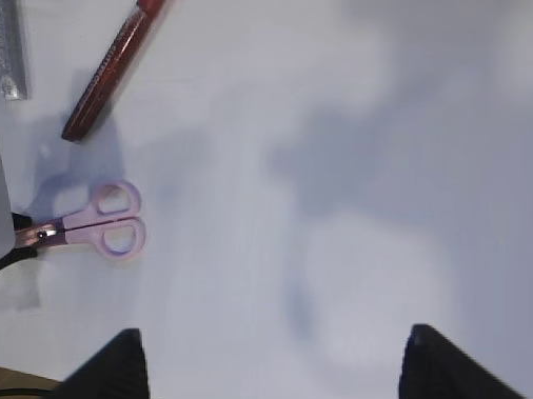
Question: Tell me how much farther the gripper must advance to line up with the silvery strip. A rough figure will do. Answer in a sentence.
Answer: Counting only the direction the gripper points, the silvery strip is ahead of the jaw tips by 278 millimeters.

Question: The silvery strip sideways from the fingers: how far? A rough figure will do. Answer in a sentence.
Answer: Measured sideways from the fingers, the position of the silvery strip is 174 millimeters to the left.

